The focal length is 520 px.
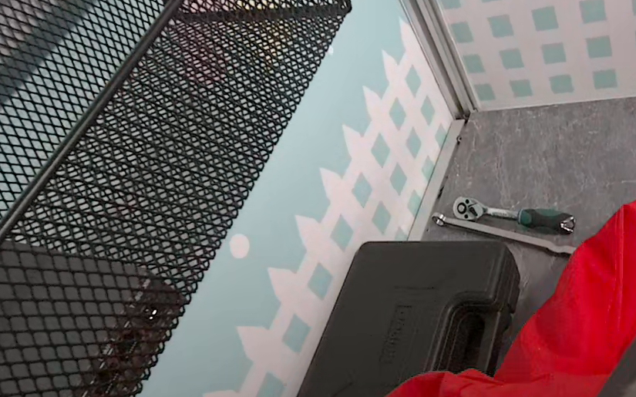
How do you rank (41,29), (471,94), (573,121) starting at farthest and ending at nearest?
1. (471,94)
2. (573,121)
3. (41,29)

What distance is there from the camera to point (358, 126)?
2.077 feet

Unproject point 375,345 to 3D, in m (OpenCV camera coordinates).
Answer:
(0.060, 0.140, 0.514)

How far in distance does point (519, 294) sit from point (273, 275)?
0.257 m

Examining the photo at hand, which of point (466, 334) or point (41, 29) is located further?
point (466, 334)

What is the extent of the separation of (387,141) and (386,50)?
0.348ft

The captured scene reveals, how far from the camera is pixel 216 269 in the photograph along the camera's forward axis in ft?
1.589

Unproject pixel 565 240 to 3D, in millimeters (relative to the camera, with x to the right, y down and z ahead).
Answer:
(272, 41, 524)

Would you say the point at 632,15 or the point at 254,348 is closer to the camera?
the point at 254,348

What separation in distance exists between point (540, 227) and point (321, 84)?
0.283 metres

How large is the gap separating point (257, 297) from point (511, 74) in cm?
46.8

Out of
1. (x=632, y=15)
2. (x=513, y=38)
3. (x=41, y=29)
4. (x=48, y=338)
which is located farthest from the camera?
(x=513, y=38)

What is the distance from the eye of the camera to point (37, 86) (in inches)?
13.98

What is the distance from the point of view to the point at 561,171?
23.32 inches

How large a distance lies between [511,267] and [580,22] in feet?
1.064

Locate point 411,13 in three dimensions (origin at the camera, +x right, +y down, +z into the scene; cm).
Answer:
(13.1, -22.9, 71.1)

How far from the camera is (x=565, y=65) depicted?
669 millimetres

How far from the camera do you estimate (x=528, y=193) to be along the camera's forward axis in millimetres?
601

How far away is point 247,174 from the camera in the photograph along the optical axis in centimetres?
28.3

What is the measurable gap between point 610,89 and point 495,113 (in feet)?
0.524

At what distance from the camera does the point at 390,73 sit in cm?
68.3

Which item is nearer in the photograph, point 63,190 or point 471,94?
point 63,190

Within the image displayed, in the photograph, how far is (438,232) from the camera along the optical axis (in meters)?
0.654
